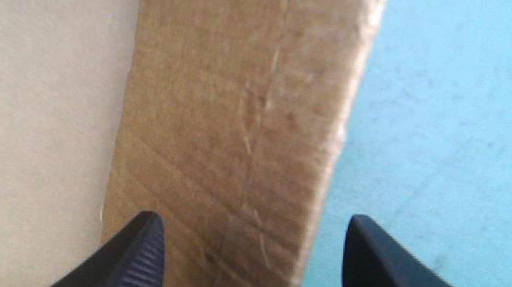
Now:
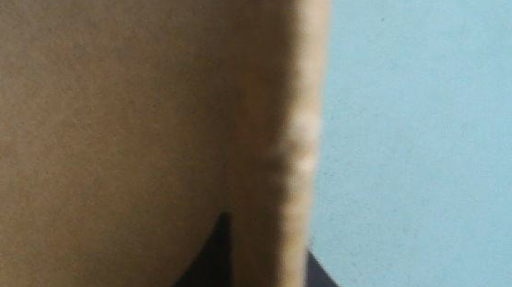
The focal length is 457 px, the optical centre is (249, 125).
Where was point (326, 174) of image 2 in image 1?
[481, 144]
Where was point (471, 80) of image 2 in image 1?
out of view
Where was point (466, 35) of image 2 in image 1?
out of view
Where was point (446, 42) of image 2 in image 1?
out of view
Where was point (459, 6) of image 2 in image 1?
out of view
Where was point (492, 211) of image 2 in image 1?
out of view
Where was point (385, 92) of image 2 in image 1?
out of view
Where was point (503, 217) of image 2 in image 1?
out of view
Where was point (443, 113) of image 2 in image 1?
out of view
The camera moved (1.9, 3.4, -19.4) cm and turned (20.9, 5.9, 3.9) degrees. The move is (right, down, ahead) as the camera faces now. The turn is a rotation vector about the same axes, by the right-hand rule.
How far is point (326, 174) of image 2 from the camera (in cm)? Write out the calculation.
In image 1: (481, 144)
Lens distortion: small
With the camera's turn undone = (481, 144) rotated by (-20.9, -5.9, -3.9) degrees = (446, 301)
Parallax in y = 301 - 174 = 127 px
Pixels from centre = 301 - 125 = 176 px
Depth = (focal length × move down - pixels from centre × move ahead) / parallax = (457 × 3.4 - 176 × (-19.4)) / 127 = (1553.8 - (-3414.4)) / 127 = 4968.2 / 127 = 39.1 cm
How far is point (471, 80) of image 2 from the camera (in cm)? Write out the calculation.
In image 1: out of view, so can't triangulate
Estimated depth ≈ 42.8 cm
